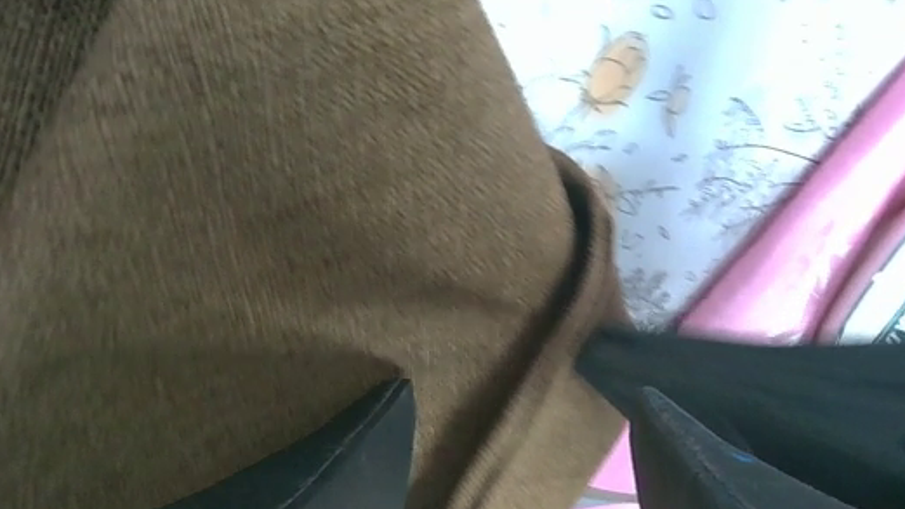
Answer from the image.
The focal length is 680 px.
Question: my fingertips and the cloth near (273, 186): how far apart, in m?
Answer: roughly 0.07 meters

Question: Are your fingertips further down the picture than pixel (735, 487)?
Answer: no

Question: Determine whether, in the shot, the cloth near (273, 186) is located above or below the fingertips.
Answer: above

